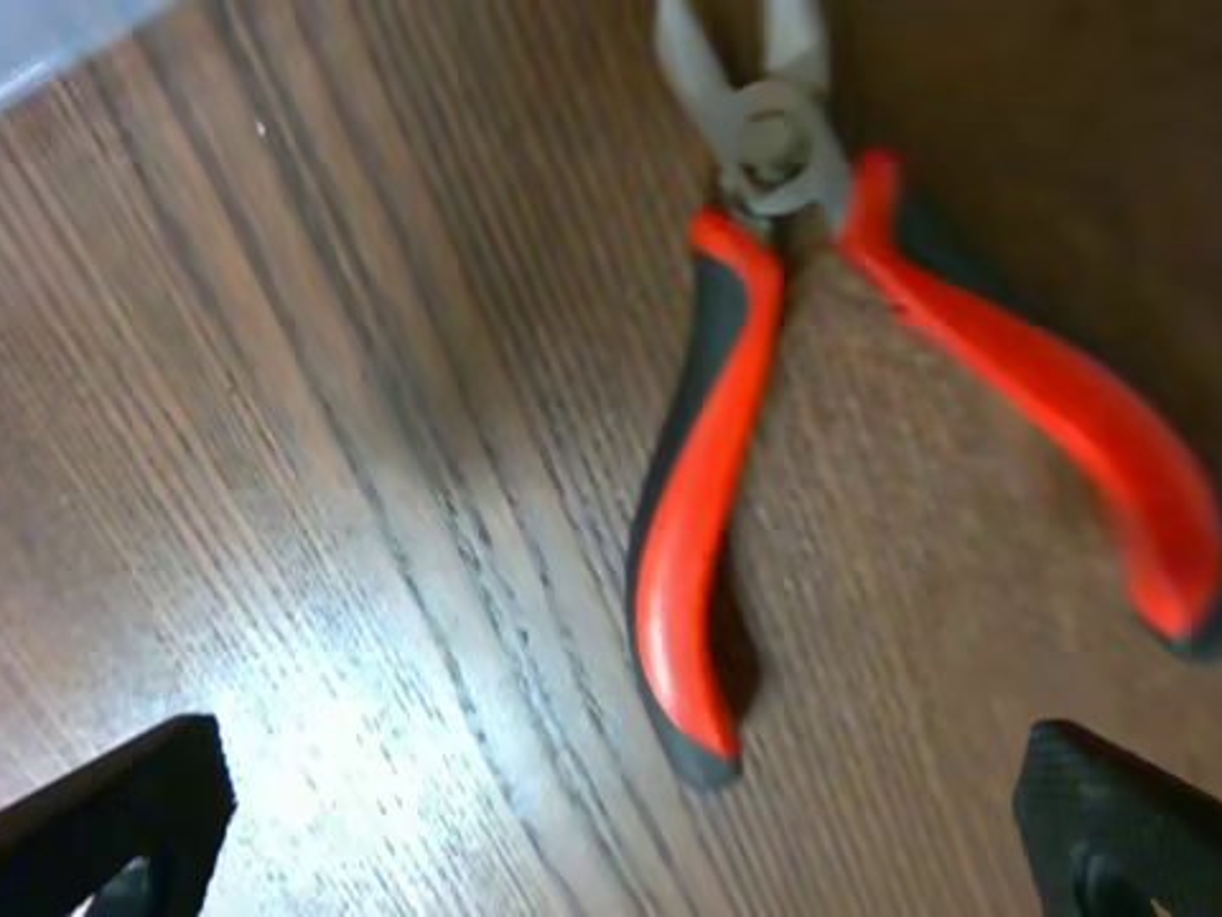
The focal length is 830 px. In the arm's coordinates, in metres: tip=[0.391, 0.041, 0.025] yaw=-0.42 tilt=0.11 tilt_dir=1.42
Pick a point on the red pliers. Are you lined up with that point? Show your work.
Red pliers: pixel (782, 164)
Spot straight below the gripper: (619, 640)
Gap right in the image ≈ 0.019 m
Gap up in the image ≈ 0.065 m
Image right, in the arm's axes = (cos(yaw), sin(yaw)) = (cos(-0.42), sin(-0.42)) = (0.913, -0.408)
Image up, in the arm's axes = (-sin(yaw), cos(yaw)) = (0.408, 0.913)
Move = gap right · image right + gap up · image up = 0.019 · (0.913, -0.408) + 0.065 · (0.408, 0.913) = (0.044, 0.052) m
Target = tip + move = (0.391, 0.041) + (0.044, 0.052) = (0.435, 0.093) m
Length of the move = √(0.044² + 0.052²) = 0.068 m
Lined up (within 0.02 m)? 0.068 ≥ 0.02, so no
